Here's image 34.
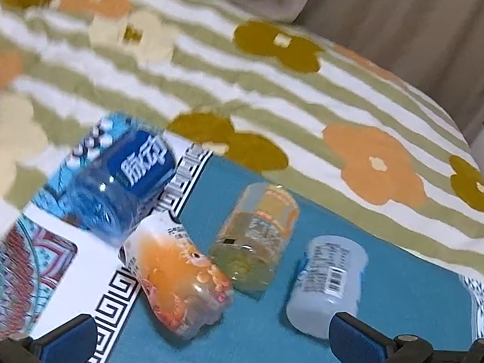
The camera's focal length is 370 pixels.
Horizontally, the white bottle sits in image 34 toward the right.
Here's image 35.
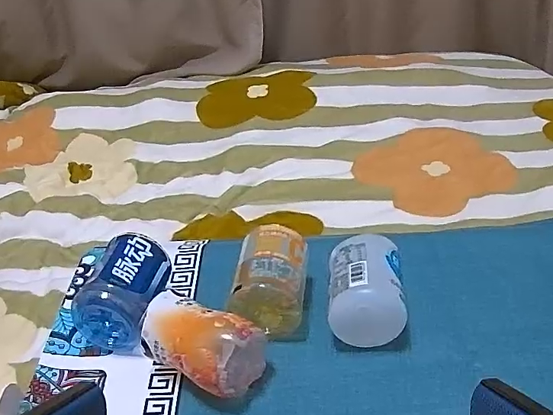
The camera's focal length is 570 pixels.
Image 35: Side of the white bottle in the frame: right.
